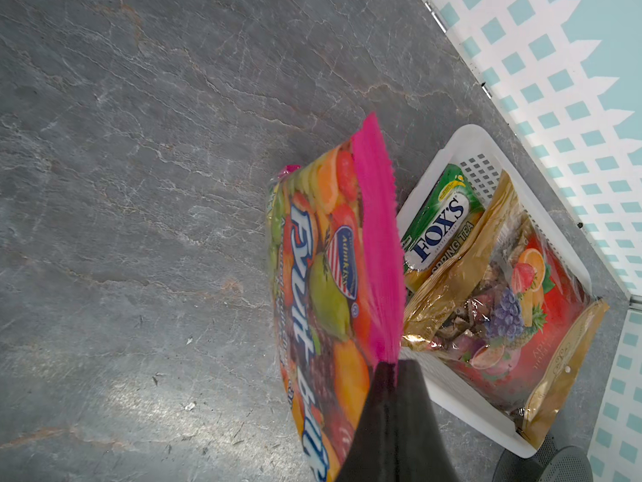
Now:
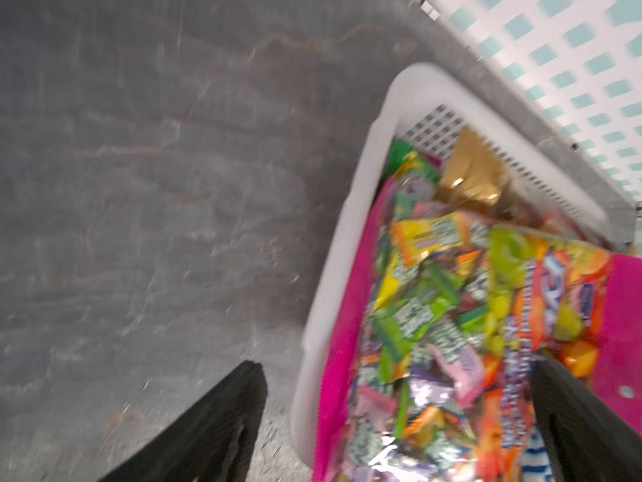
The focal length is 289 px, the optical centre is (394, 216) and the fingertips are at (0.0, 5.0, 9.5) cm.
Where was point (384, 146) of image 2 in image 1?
[442, 166]
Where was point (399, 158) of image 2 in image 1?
[452, 176]
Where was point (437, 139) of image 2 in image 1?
[474, 176]
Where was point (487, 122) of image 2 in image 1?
[514, 178]
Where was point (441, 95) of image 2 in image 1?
[483, 148]
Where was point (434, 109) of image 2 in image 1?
[476, 155]
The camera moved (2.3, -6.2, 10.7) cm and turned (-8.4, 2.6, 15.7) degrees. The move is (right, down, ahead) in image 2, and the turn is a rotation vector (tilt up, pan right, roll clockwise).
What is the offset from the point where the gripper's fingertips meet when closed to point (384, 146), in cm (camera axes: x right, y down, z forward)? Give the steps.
Match in image 1: (442, 166)
Lens distortion: small
Corrected for the turn = (442, 166) rotated by (8.4, -2.6, -15.7) degrees = (409, 112)
Disparity in y = 112 − 146 = -34 px
Pixels from centre = 112 − 216 = -104 px
Depth = (focal length × move down − pixels from centre × move ahead) / disparity = (289 × (-6.2) − (-104) × 10.7) / (-34) = (-1791.8 − (-1112.8)) / (-34) = -679 / (-34) = 20.0 cm
Right of the camera ≈ -0.7 cm
Down from the camera ≈ -4.5 cm
Offset = (right, down, depth) − fingertips = (-0.7, -4.5, 20.0) − (0.0, 5.0, 9.5) = (-0.7, -9.5, 10.5) cm
Between the fingers? no
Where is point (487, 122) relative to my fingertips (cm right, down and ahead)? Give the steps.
Match in image 1: (514, 178)
Lens distortion: small, but non-square pixels can throw off triangulation
Estimated depth ≈ 25.9 cm
Right of the camera ≈ 8.3 cm
Down from the camera ≈ -7.9 cm
Offset = (right, down, depth) − fingertips = (8.3, -7.9, 25.9) − (0.0, 5.0, 9.5) = (8.3, -12.9, 16.4) cm
Between the fingers? no
